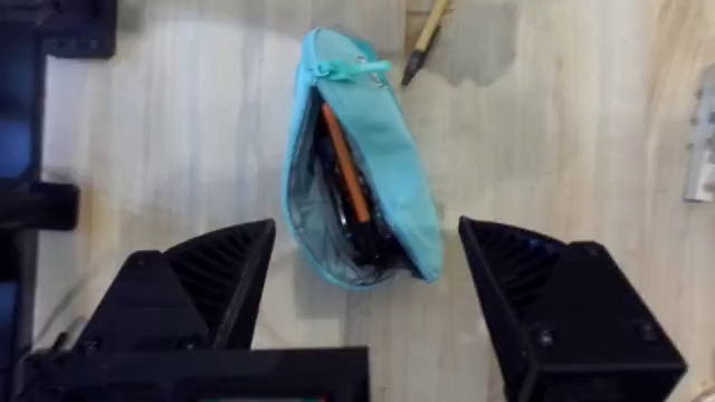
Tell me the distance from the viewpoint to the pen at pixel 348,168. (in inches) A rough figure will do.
I'd estimate 14 in.
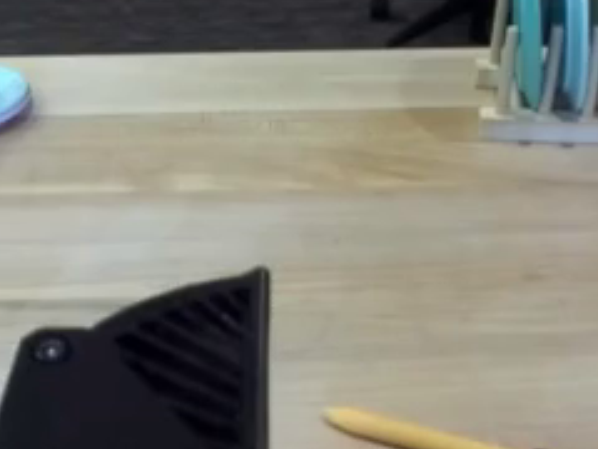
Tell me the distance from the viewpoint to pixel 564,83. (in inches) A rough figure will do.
I'd estimate 21 in.
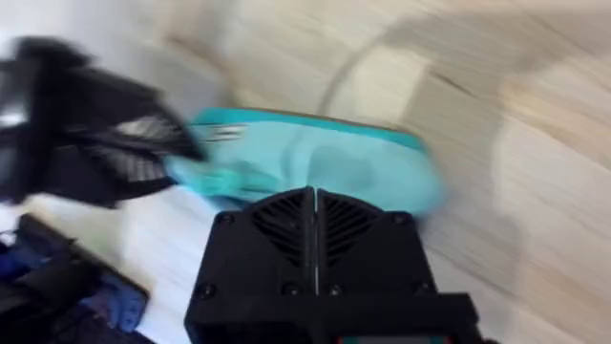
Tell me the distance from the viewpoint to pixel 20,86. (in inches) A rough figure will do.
I'd estimate 8 in.
